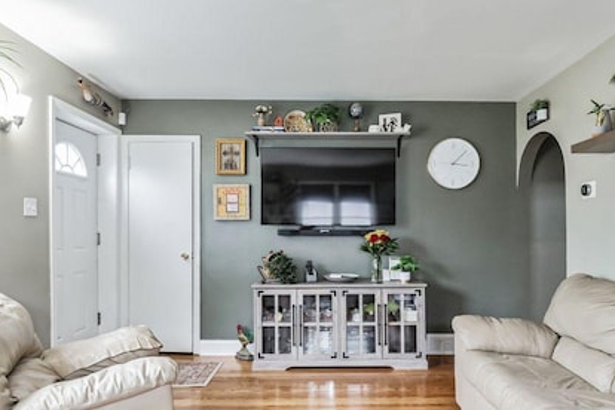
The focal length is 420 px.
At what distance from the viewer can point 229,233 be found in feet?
13.4

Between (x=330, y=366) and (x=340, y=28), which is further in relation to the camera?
(x=330, y=366)

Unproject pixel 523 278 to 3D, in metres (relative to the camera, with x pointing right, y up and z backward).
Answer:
(2.14, -0.73, -3.98)

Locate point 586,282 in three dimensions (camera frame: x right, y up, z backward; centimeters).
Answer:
(171, -48, -244)

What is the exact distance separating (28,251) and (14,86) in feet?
3.42

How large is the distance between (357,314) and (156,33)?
2615 millimetres

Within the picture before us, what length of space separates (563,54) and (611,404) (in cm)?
236

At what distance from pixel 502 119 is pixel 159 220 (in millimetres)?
3491

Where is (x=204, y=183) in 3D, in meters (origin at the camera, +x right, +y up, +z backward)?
(-0.98, 0.20, -4.11)

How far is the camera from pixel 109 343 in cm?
219

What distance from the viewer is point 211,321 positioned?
406 centimetres

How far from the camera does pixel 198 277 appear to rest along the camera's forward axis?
159 inches

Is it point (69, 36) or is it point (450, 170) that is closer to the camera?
point (69, 36)

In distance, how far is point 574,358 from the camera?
218 cm

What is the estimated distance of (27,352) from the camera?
197cm

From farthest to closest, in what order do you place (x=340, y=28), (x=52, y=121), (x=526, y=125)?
(x=526, y=125), (x=52, y=121), (x=340, y=28)

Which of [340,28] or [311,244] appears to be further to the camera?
[311,244]

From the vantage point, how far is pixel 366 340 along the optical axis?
361 cm

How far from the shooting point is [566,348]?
229cm

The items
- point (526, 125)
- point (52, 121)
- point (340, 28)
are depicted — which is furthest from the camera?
point (526, 125)

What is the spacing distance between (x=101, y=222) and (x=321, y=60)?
8.25 feet

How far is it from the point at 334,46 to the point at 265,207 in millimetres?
1659

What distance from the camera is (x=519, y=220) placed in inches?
158
